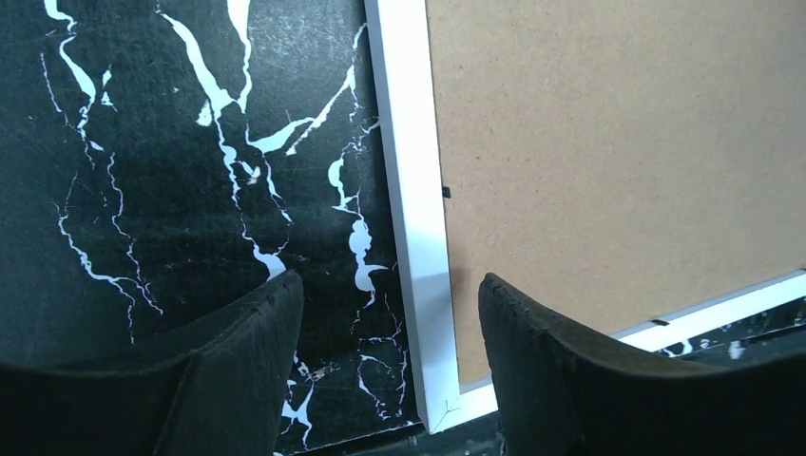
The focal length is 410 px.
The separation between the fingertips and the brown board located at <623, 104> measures 12.0 centimetres.
